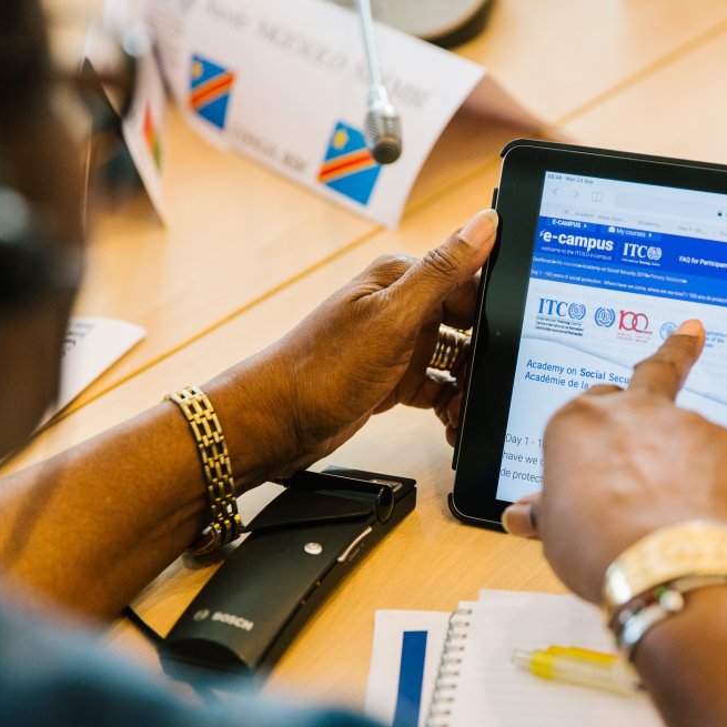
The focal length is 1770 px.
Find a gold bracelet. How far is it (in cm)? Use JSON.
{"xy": [211, 470], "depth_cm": 78.7}
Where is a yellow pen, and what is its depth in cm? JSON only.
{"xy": [579, 668], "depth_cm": 71.2}
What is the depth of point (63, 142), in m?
0.518
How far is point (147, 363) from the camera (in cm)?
91.4
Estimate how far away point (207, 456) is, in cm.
78.8
